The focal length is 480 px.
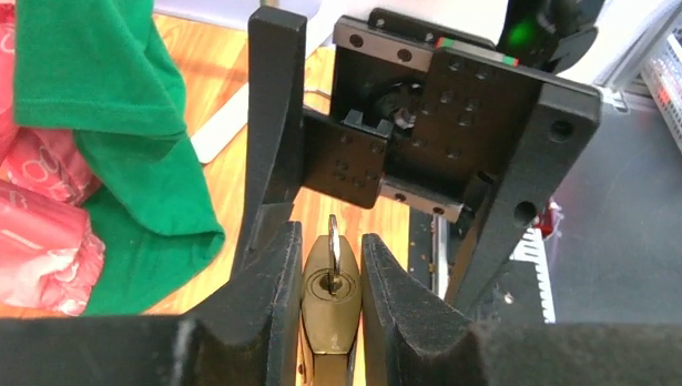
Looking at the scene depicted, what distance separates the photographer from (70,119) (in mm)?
300

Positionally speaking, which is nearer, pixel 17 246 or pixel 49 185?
pixel 17 246

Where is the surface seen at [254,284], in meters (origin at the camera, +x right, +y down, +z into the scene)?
(-0.018, 0.019, 0.099)

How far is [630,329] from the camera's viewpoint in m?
0.034

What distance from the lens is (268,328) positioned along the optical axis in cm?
7.6

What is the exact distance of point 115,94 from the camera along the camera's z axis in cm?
30.6

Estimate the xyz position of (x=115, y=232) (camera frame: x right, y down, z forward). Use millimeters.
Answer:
(-231, 40, 488)

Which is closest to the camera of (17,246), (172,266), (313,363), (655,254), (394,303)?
(394,303)

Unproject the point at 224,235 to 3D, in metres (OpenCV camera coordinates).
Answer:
(-0.120, 0.043, 0.492)

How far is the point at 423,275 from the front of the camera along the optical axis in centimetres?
53.0

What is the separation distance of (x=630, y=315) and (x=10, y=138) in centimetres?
62.2

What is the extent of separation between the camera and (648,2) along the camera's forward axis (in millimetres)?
405

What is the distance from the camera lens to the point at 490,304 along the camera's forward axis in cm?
51.2

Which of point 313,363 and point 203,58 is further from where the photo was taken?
point 203,58

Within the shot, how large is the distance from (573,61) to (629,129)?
533mm

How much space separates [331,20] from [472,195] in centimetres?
59.0

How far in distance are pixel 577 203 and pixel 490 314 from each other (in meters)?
0.220

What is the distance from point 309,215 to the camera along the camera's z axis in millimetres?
546

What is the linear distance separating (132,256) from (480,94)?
1.348 ft

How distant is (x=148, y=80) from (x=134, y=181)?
153 millimetres

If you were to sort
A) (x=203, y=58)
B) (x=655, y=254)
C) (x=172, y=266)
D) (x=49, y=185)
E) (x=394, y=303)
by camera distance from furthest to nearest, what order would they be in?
(x=203, y=58), (x=655, y=254), (x=172, y=266), (x=49, y=185), (x=394, y=303)

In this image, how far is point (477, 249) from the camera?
0.178m

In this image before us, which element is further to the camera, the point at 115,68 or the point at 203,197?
the point at 203,197
